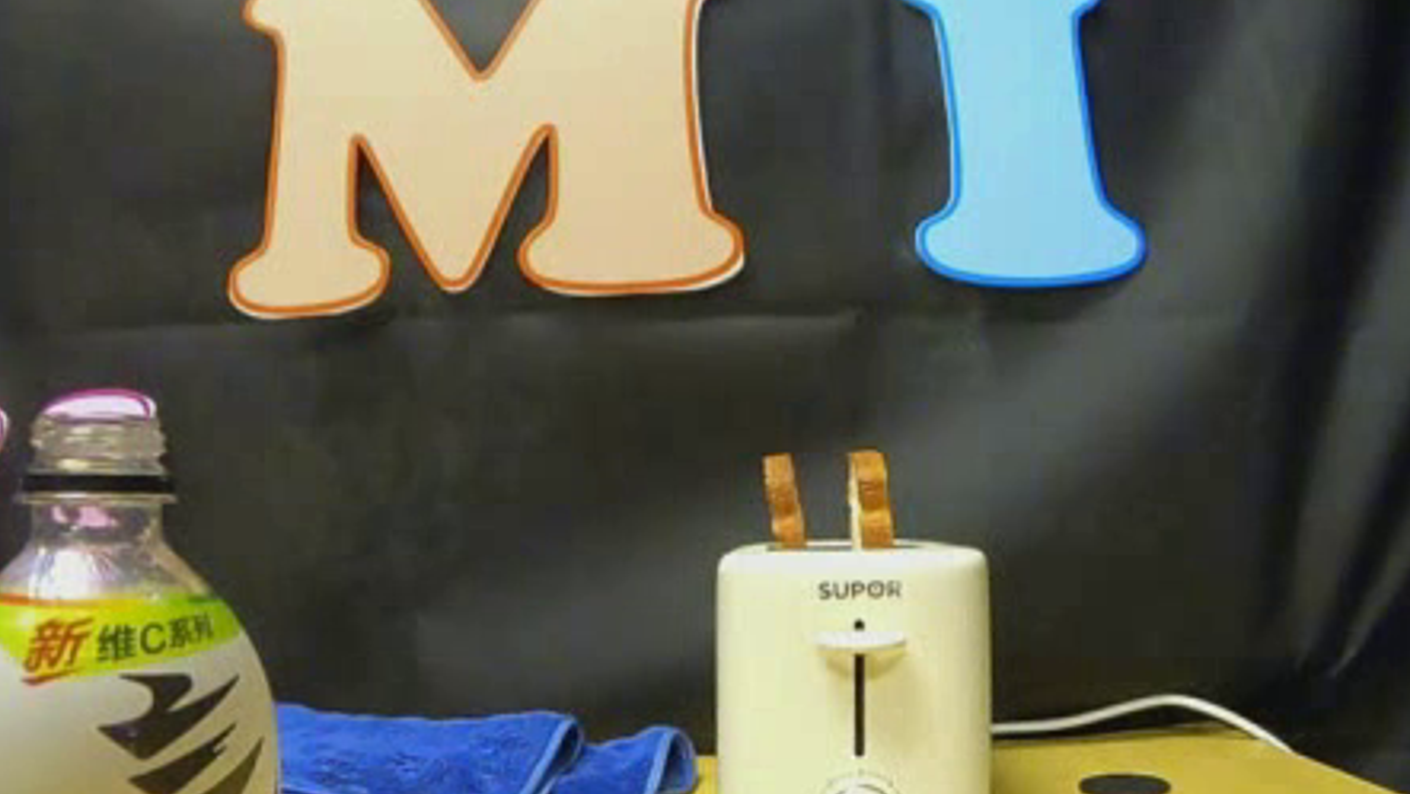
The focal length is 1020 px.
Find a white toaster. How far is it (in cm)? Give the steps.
Position in the image: (843, 626)
Opposite edges: (719, 706), (987, 706)
Size in the image = 987 - 719 = 268 px
Physical size ~ 11.5 cm
Distance = focal length * physical size / size in the image = 1020 * 11.5 / 268 = 43.8 cm
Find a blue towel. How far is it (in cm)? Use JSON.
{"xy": [448, 786], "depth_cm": 49.8}
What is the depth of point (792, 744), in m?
0.419
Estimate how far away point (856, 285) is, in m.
0.659
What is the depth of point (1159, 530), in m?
0.655
